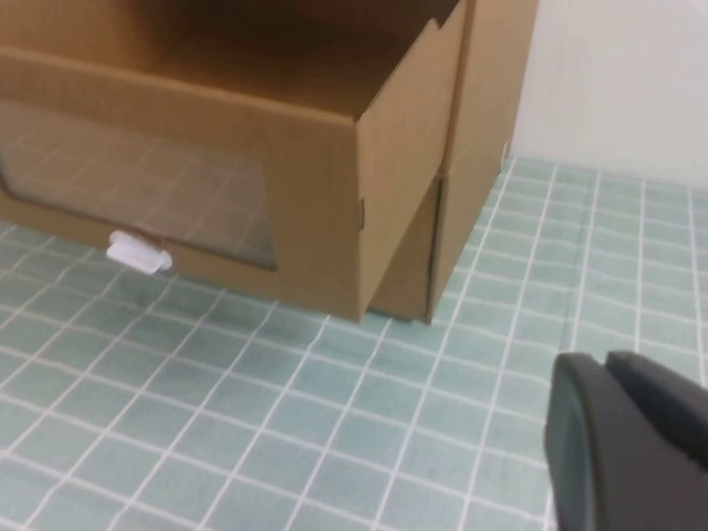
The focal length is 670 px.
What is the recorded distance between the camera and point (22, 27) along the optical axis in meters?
0.430

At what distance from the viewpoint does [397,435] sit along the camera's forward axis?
456 mm

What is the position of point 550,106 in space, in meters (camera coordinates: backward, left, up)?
(-0.767, -0.234, 0.190)

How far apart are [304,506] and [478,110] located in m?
0.311

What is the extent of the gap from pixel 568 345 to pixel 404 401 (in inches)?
5.87

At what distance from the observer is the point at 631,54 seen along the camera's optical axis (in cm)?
70.6

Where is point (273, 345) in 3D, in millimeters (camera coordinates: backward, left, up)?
(-525, 56, -58)

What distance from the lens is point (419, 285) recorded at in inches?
20.74

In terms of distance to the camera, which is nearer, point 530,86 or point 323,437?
point 323,437

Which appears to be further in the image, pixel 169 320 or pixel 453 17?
pixel 169 320

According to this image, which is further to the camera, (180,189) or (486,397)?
(486,397)

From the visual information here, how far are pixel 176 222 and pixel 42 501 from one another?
196 millimetres

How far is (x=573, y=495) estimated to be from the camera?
0.062m

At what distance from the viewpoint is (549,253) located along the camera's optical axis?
64.0 centimetres

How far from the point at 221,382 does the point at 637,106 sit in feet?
1.777

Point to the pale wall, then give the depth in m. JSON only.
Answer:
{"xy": [621, 79], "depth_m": 0.723}

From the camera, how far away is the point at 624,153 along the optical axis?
0.767 m

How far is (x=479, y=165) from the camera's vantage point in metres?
0.591
